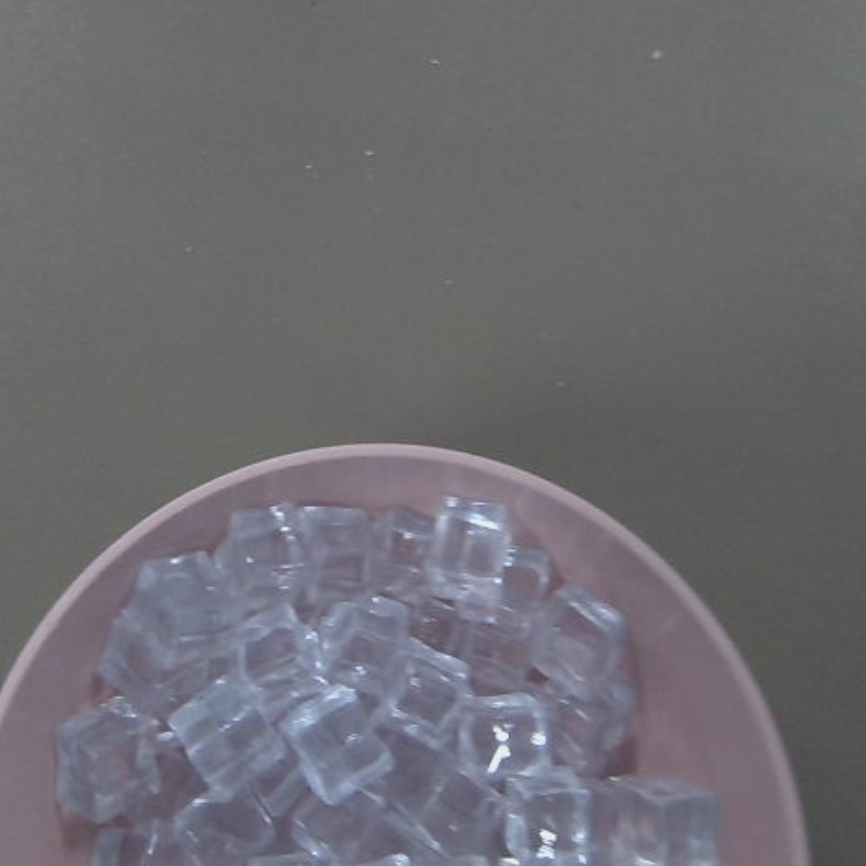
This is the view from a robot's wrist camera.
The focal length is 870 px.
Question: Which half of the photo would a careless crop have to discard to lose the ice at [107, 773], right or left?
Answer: left

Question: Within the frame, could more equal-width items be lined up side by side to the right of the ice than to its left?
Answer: yes

